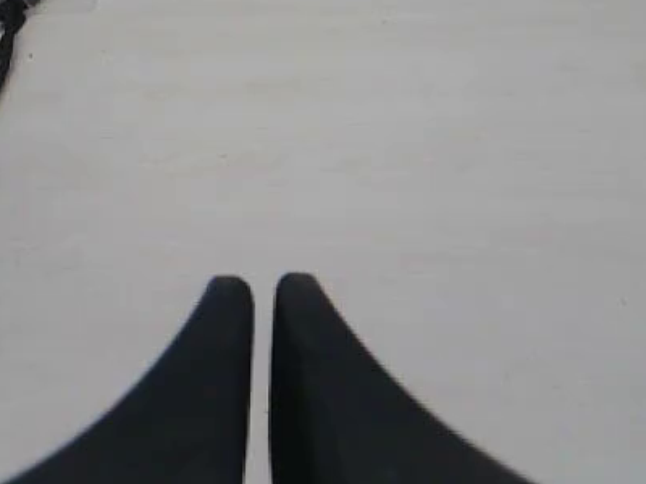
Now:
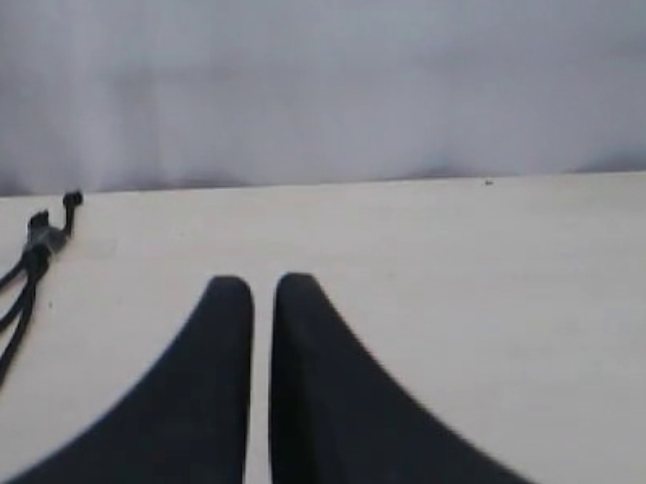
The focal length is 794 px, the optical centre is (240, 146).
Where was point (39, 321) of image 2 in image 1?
[19, 70]
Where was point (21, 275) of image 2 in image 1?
out of view
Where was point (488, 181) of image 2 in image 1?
out of view
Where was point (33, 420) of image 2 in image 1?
[16, 161]
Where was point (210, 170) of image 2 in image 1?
out of view
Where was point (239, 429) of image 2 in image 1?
on the gripper
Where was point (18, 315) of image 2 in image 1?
out of view
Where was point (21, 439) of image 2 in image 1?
[6, 179]
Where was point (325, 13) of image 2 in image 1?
out of view
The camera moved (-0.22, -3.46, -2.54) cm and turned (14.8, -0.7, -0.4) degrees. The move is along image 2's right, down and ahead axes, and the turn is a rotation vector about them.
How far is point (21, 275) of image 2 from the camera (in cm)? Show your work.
Match in image 1: out of view, so can't triangulate
Depth ≈ 62.7 cm
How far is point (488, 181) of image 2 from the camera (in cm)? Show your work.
Match in image 1: out of view, so can't triangulate
Depth ≈ 72.9 cm
